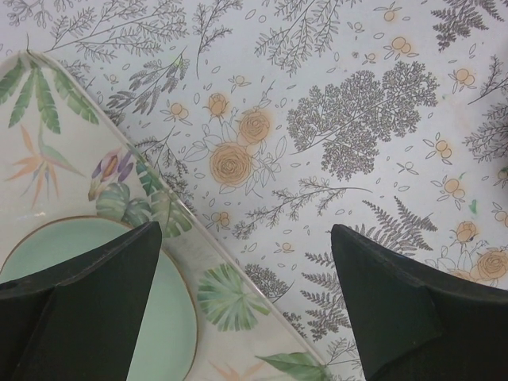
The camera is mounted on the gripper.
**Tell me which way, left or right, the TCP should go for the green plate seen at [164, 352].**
left

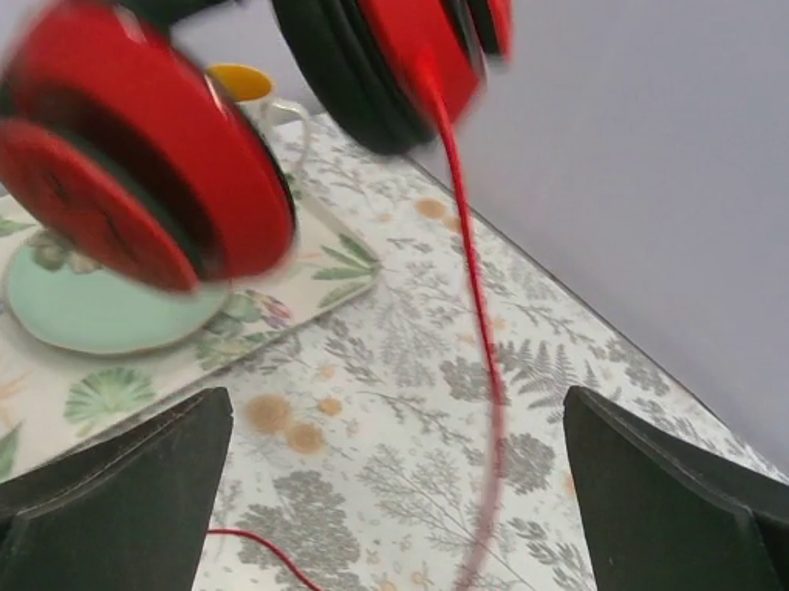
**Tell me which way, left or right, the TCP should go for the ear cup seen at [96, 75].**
left

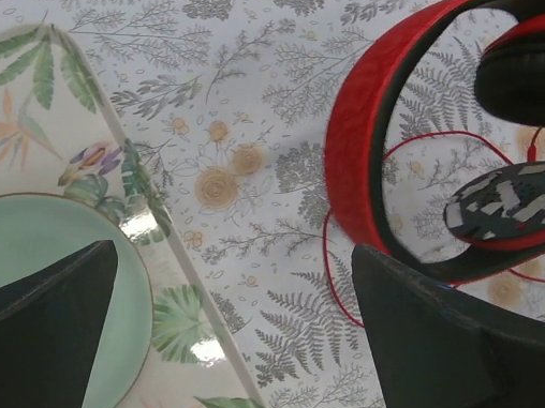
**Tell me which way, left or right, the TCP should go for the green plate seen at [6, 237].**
left

